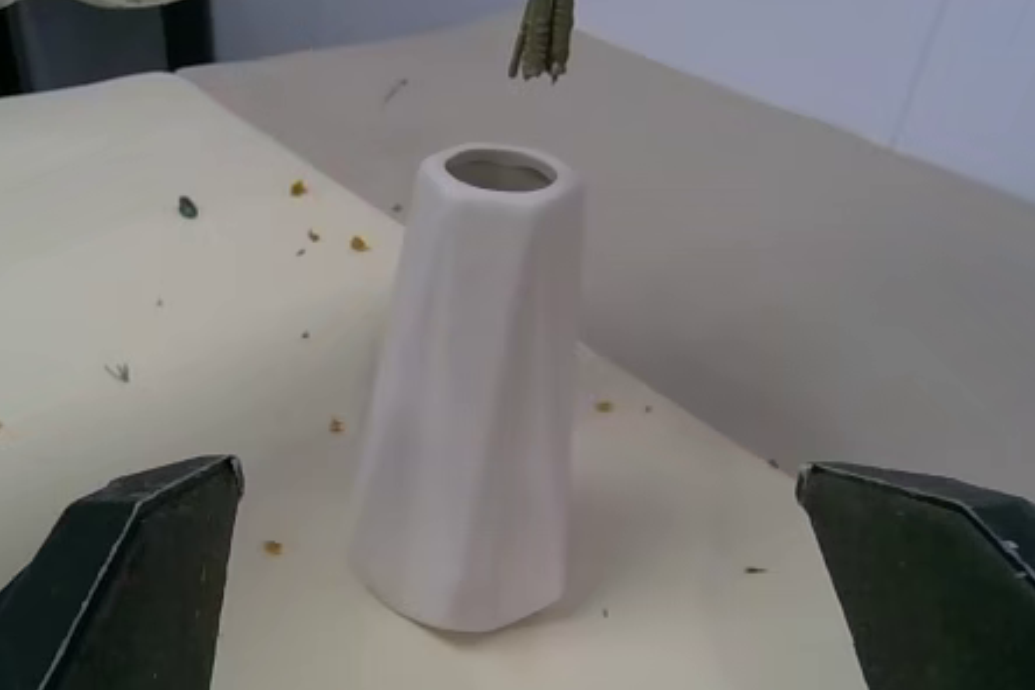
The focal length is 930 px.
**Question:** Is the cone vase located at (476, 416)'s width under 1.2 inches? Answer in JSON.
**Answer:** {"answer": false}

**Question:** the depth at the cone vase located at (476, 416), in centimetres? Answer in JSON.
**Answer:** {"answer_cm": 25.9}

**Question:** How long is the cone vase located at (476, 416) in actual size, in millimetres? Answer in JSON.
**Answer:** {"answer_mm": 148}

